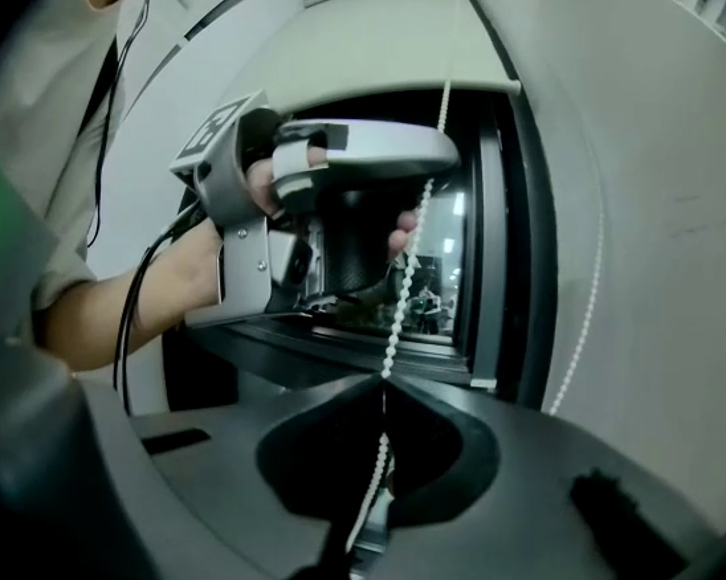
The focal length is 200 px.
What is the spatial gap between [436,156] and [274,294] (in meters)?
0.134

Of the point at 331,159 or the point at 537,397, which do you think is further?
the point at 537,397

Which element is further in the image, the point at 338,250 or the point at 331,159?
the point at 338,250

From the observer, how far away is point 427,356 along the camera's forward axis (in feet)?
0.895

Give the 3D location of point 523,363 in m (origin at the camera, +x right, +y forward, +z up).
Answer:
(0.171, 0.171, -0.084)

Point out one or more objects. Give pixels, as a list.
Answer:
- white blind (371, 48)
- chain (388, 363)

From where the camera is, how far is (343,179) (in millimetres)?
115

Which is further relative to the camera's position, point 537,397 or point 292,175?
point 537,397

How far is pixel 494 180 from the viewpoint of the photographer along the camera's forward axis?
0.718 feet

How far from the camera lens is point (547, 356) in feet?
0.519

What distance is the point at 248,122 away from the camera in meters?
0.104

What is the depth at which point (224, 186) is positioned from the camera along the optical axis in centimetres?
10.5

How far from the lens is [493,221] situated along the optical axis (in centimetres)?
21.9

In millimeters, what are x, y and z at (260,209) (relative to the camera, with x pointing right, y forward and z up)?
(-66, 115, 49)

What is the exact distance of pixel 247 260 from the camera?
11.8 cm

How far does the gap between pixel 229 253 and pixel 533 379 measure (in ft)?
0.980

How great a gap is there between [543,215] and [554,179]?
0.051 meters

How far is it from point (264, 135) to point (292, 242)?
8.4cm
